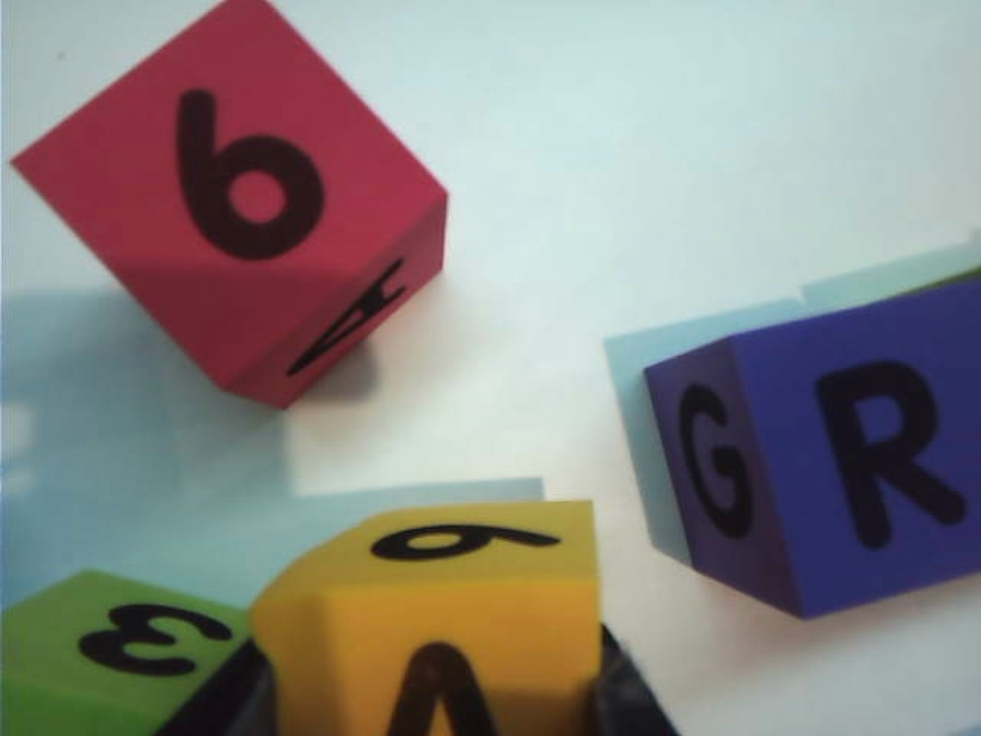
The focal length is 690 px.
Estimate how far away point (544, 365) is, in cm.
16.9
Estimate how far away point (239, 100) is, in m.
0.12
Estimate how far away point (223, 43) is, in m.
0.12
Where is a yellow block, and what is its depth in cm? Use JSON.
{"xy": [440, 620], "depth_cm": 8.7}
